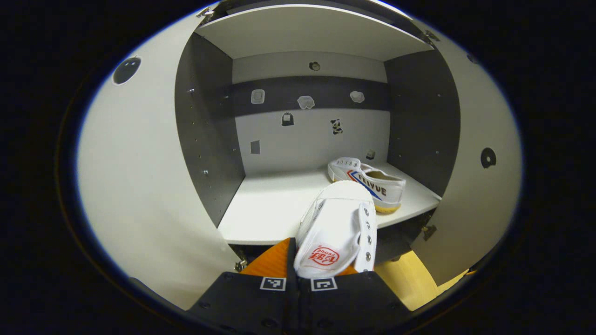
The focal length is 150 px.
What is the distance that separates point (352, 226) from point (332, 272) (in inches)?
2.12

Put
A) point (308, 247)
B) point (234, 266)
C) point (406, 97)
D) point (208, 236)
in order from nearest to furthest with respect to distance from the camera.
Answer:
1. point (308, 247)
2. point (208, 236)
3. point (234, 266)
4. point (406, 97)

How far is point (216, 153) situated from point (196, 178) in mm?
94

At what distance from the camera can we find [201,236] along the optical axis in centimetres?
14.8

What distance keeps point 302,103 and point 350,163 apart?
227mm

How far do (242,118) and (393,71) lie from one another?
50.2 centimetres

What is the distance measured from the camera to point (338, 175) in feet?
1.164

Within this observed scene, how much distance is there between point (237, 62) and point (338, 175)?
0.474m

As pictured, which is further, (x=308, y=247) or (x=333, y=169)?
(x=333, y=169)

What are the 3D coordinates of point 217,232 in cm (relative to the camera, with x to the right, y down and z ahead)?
(-12.7, 11.6, 18.9)

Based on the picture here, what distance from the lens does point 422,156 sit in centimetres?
28.4

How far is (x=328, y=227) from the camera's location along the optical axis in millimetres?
118

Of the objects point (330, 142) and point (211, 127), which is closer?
point (211, 127)

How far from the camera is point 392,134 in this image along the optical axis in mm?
410

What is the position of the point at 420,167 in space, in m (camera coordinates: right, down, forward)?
(0.324, -0.003, 0.295)

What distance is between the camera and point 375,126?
16.42 inches

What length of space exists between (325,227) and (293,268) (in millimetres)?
51

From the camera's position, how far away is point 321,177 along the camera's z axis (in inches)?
15.98

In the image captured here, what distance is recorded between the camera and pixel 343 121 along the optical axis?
16.11 inches

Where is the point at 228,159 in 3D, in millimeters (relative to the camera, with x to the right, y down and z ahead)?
(-168, -23, 335)

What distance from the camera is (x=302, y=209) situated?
27.7 cm

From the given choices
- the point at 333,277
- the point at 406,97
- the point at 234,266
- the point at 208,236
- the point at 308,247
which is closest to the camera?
the point at 333,277

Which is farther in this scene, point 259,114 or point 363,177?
point 259,114
